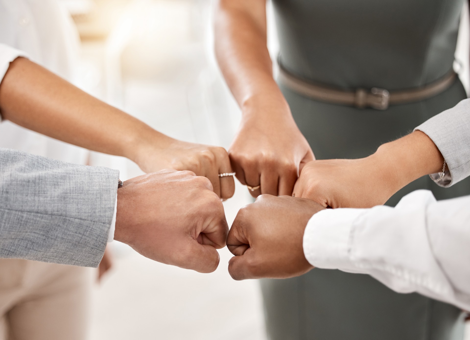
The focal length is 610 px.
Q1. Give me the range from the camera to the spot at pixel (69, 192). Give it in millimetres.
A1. 682mm, roughly.

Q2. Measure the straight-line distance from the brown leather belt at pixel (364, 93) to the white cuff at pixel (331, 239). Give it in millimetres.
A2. Best guess: 343mm.

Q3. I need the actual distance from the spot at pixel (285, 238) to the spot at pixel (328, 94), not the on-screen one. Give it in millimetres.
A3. roughly 331mm

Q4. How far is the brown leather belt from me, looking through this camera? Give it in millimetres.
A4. Roughly 929mm.

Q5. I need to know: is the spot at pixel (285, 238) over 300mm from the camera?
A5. yep

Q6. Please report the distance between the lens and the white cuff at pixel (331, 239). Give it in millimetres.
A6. Maybe 659mm.

